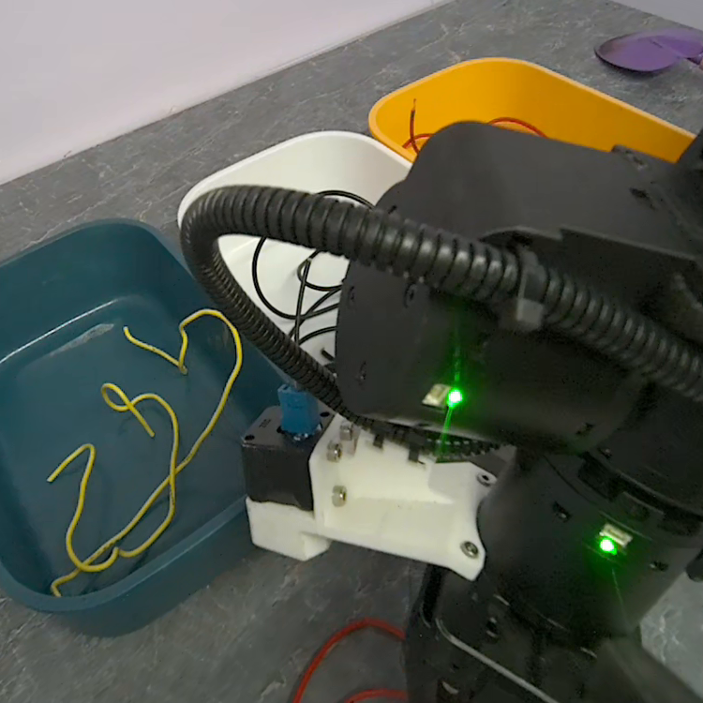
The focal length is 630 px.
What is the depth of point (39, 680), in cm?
30.9
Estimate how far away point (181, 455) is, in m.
0.383
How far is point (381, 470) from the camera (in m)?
0.213
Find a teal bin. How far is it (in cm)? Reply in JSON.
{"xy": [23, 345], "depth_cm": 44.9}
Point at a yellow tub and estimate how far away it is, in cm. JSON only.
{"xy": [505, 91], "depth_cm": 54.3}
